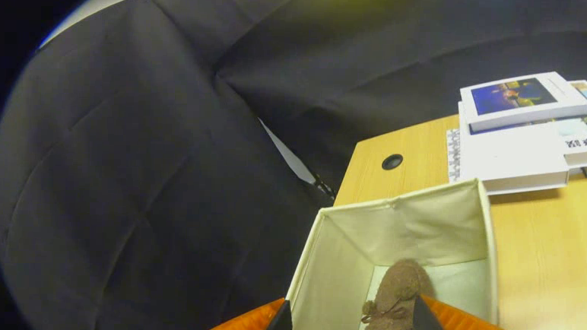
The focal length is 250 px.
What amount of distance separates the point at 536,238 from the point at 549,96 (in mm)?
283

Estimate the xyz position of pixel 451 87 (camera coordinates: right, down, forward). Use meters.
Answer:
(0.395, -0.261, 0.541)

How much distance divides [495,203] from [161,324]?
86.0 cm

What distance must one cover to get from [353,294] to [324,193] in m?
0.76

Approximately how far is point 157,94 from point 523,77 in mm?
951

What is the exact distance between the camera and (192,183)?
707mm

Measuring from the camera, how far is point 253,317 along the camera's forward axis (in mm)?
106

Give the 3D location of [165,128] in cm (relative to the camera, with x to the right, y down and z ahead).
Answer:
(-39.5, -14.2, 68.5)

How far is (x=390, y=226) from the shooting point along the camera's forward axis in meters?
0.27

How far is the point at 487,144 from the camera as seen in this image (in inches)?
11.86

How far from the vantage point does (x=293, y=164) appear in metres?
0.99

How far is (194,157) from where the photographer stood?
728 mm

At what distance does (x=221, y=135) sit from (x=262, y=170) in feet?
0.65

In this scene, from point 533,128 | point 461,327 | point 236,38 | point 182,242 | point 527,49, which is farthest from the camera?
point 236,38

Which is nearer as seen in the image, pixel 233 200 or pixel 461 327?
pixel 461 327

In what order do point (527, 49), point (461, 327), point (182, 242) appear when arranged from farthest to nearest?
point (182, 242)
point (527, 49)
point (461, 327)

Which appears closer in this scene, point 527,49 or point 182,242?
point 527,49

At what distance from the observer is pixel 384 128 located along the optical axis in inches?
28.72

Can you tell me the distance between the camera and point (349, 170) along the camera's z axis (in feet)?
2.21

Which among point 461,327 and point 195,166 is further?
point 195,166

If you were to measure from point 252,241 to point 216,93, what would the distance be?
58.8 centimetres

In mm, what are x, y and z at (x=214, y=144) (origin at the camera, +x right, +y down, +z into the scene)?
(-255, -80, 779)

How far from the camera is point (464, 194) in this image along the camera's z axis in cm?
19.1
